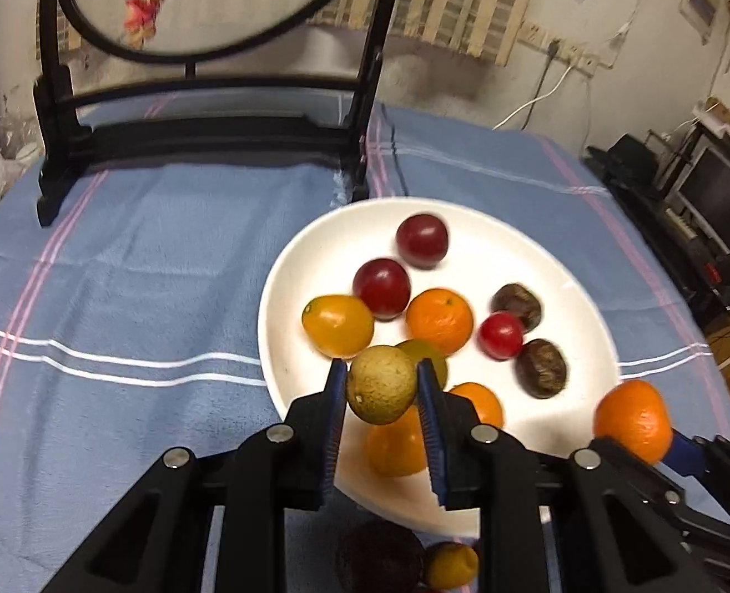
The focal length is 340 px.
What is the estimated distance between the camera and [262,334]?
0.172 meters

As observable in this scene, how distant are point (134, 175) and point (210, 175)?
0.304 feet

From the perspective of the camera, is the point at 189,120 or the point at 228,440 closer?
the point at 228,440

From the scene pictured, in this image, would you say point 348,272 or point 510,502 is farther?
point 348,272

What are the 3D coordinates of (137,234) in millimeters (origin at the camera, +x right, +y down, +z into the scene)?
(-196, -51, 243)

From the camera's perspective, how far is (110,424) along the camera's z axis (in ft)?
0.489

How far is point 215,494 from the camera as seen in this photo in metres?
0.068

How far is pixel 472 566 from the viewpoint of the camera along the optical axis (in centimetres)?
12.3

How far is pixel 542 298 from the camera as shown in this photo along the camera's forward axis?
0.266 meters

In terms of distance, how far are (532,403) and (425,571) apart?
133mm

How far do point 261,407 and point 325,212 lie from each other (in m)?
0.188

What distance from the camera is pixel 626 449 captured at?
0.330ft

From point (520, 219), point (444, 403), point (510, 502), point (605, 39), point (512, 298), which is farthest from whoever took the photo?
point (605, 39)

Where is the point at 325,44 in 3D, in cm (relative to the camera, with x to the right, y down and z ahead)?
(-11.9, -70.0, 75.9)

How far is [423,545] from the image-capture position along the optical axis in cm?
14.4

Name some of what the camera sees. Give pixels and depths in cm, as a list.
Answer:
- small yellow-green fruit [380, 383]: 10.9 cm
- dark fruit [380, 558]: 12.3 cm
- blue tablecloth [135, 282]: 21.5 cm

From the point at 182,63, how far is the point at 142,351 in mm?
249

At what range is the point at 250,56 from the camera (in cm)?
75.0
